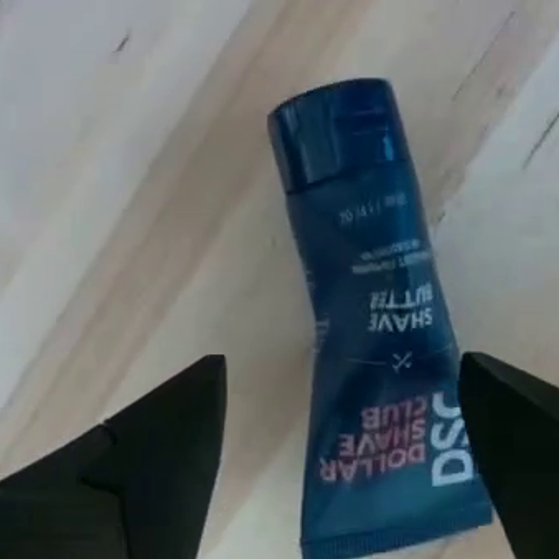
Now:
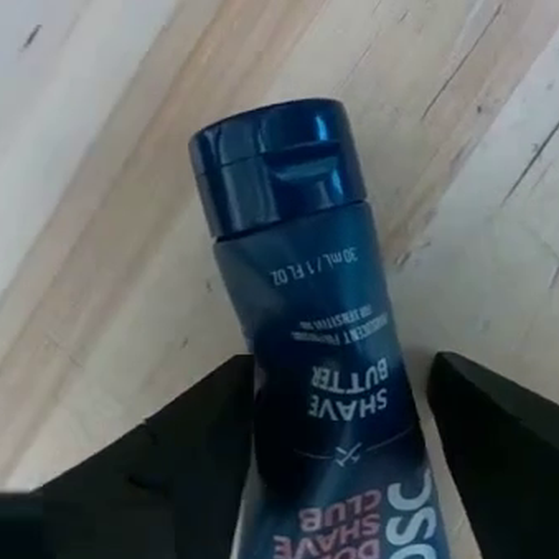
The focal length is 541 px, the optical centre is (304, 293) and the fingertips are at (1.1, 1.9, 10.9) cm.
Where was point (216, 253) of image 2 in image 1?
[288, 205]
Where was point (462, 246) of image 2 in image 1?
[487, 205]
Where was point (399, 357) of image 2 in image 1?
[440, 289]
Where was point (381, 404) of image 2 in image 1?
[428, 321]
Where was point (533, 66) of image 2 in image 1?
[543, 57]
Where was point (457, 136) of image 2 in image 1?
[482, 114]
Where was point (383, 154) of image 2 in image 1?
[421, 129]
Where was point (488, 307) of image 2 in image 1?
[511, 254]
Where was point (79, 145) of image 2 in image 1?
[164, 129]
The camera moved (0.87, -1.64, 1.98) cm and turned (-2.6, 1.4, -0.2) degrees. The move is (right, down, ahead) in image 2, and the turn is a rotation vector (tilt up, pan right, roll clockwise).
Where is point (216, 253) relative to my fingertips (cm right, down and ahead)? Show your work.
In image 1: (288, 205)
Lens distortion: small
Without the rotation = (288, 205) rotated by (2.6, -1.4, 0.2) degrees = (275, 179)
Parallax in y = 179 − 253 = -74 px
Pixels from centre = 179 − 293 = -114 px
Depth = (focal length × move down − pixels from centre × move ahead) ÷ parallax = (541 × (-1.64) − (-114) × 1.98) ÷ (-74) = (-887.24 − (-225.72)) ÷ (-74) = -661.52 ÷ (-74) = 8.9 cm
Right of the camera = (x − centre x) × depth ÷ focal length = (216 − 304) × 8.9 ÷ 541 = -1.4 cm
Down from the camera = (y − centre y) × depth ÷ focal length = (253 − 293) × 8.9 ÷ 541 = -0.7 cm
From the fingertips = (right, down, depth) − fingertips = (-1.4, -0.7, 8.9) − (1.1, 1.9, 10.9) = (-2.5, -2.6, -2.0) cm
Would closing now pinch that exact spot? no
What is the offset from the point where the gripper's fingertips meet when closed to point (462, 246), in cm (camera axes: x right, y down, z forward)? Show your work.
In image 1: (487, 205)
Lens distortion: small
Without the rotation = (487, 205) rotated by (2.6, -1.4, 0.2) degrees = (474, 181)
Parallax in y = 181 − 246 = -65 px
Pixels from centre = 181 − 293 = -112 px
Depth = (focal length × move down − pixels from centre × move ahead) ÷ parallax = (541 × (-1.64) − (-112) × 1.98) ÷ (-65) = (-887.24 − (-221.76)) ÷ (-65) = -665.48 ÷ (-65) = 10.2 cm
Right of the camera = (x − centre x) × depth ÷ focal length = (462 − 304) × 10.2 ÷ 541 = 3.0 cm
Down from the camera = (y − centre y) × depth ÷ focal length = (246 − 293) × 10.2 ÷ 541 = -0.9 cm
From the fingertips = (right, down, depth) − fingertips = (3.0, -0.9, 10.2) − (1.1, 1.9, 10.9) = (1.9, -2.8, -0.7) cm
Would closing now pinch that exact spot? no
